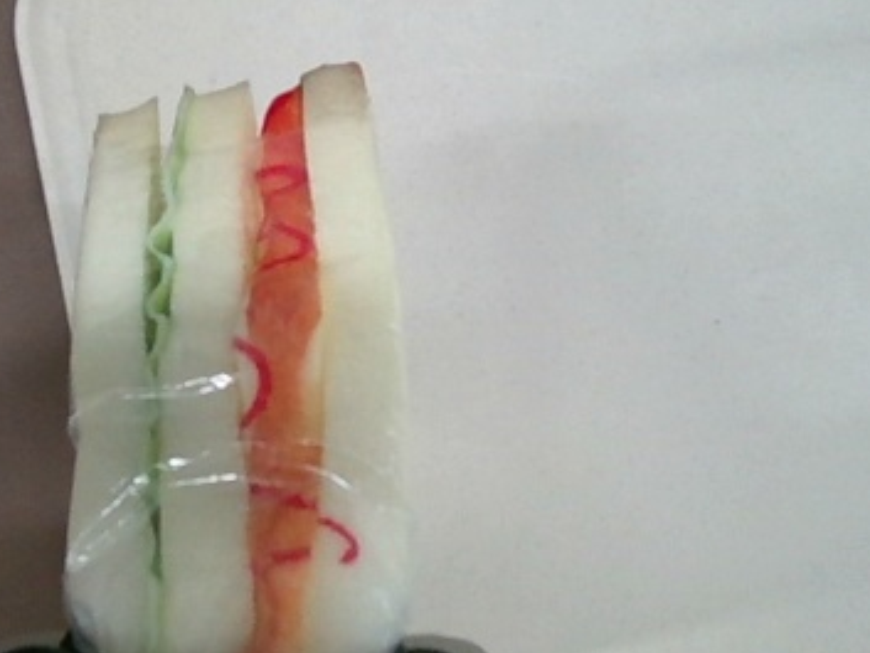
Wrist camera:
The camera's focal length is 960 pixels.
Is the sandwich located at (245,425) within a radius of 3 cm around the gripper fingertips? Write 1 for yes and 0 for no.
0
